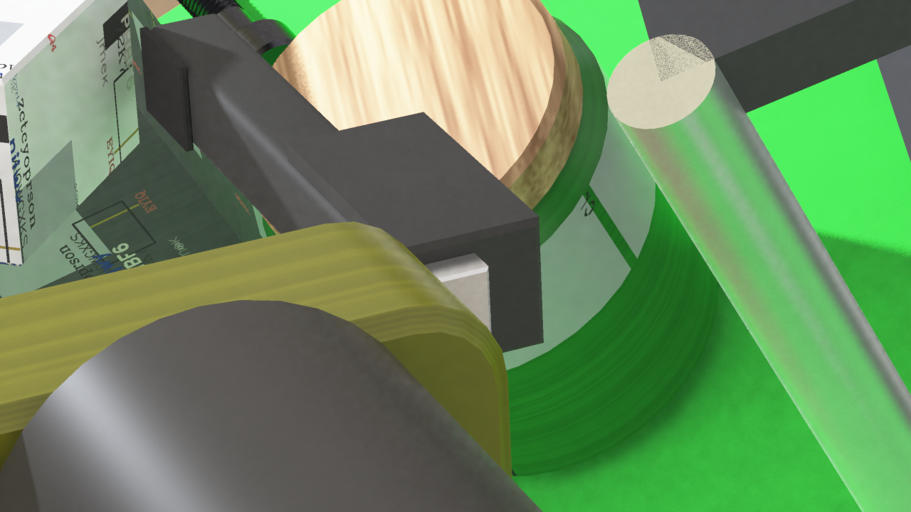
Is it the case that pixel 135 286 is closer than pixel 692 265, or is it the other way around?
pixel 135 286

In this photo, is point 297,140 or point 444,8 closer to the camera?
point 297,140

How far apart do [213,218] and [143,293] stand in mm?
442

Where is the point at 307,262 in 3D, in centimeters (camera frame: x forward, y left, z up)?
(55.7, 2.1, -0.1)

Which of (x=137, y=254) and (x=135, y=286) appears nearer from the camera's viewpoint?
(x=135, y=286)

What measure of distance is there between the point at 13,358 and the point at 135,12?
1.547 ft

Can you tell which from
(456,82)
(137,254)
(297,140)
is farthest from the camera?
(137,254)

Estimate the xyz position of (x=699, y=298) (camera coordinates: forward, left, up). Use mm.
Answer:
(970, -59, -10)

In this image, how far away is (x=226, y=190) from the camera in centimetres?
100.9

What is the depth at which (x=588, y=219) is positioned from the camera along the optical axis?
3.020ft

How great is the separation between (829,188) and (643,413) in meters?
0.08

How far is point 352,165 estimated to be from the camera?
2.010 ft

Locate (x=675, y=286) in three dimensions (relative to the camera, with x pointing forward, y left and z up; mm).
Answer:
(958, -53, -7)

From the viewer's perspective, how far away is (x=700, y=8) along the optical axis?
24.37 inches

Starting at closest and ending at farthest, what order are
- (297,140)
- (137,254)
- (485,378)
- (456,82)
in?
(485,378) < (297,140) < (456,82) < (137,254)

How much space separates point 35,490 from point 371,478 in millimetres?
53

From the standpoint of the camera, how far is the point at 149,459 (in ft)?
1.63

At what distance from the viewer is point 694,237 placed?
0.64m

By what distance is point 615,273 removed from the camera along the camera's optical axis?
93.5cm

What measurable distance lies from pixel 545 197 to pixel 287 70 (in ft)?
0.25

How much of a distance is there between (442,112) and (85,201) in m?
0.11

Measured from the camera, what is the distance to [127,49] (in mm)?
677

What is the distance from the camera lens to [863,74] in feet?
3.31
